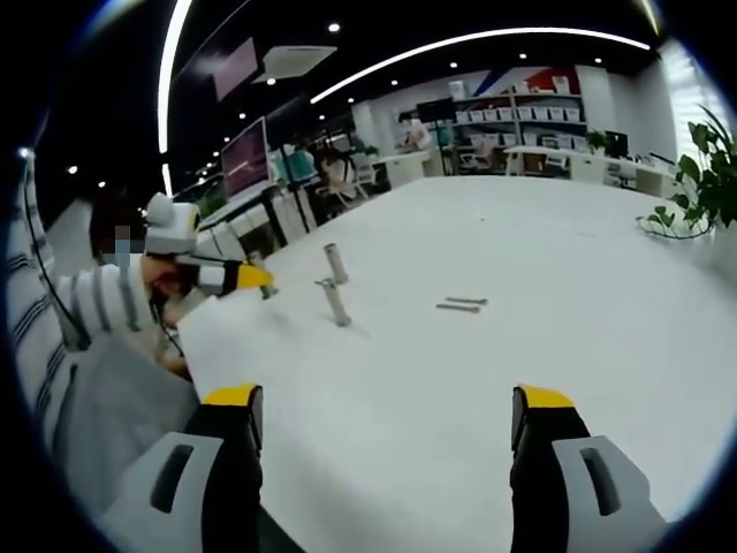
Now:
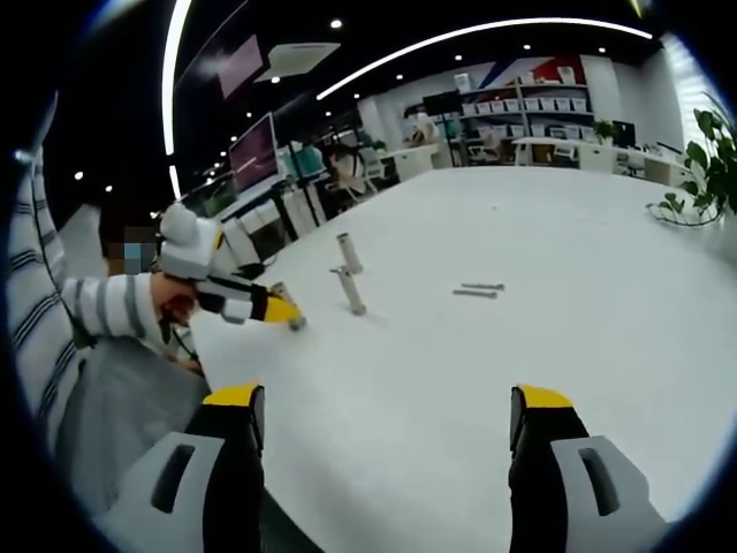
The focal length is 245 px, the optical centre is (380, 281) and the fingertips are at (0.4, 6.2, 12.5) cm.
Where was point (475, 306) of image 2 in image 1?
[460, 319]
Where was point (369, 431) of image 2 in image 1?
[352, 439]
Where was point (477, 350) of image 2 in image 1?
[459, 364]
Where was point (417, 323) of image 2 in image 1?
[400, 335]
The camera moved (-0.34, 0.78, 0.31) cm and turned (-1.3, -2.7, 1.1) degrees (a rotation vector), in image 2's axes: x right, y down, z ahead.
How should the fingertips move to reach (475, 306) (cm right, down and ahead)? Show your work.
Same point in image 1: (460, 319)
Lens distortion: small
With the camera's turn undone = (460, 319) rotated by (1.3, 2.7, -1.1) degrees = (473, 312)
Parallax in y = 312 - 306 = 6 px, too small to triangulate
Depth by eye: about 25.3 cm
Right of the camera: about 10.4 cm
Down from the camera: about 2.7 cm
From the fingertips = (right, down, depth) - fingertips = (10.4, 2.7, 25.3) - (0.4, 6.2, 12.5) = (10.0, -3.5, 12.8) cm
Between the fingers? no
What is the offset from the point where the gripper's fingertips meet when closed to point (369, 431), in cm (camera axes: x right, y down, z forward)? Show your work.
Same point in image 1: (352, 439)
Lens distortion: too large to triangulate
Depth by eye: about 16.5 cm
Right of the camera: about -0.9 cm
Down from the camera: about 11.7 cm
From the fingertips = (right, down, depth) - fingertips = (-0.9, 11.7, 16.5) - (0.4, 6.2, 12.5) = (-1.3, 5.5, 4.0) cm
Between the fingers? no
